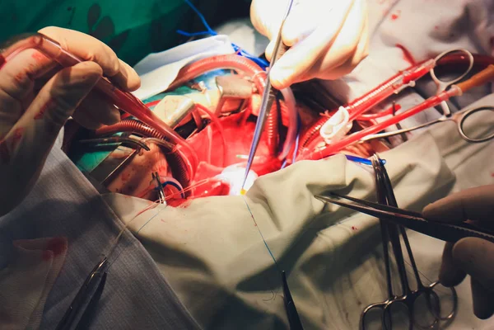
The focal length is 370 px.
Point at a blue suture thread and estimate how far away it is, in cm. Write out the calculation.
Location: (261, 234)
Endpoints: (242, 195), (280, 271)
Size in pixels = sqrt((280 - 242)^2 + (271 - 195)^2) = 85 px
Physical size: about 8.0 cm
Depth = focal length * physical size / size in pixels = 370 * 8.0 / 85 = 34.8 cm
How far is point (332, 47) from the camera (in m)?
0.43
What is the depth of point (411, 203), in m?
0.40
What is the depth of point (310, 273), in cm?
36.6
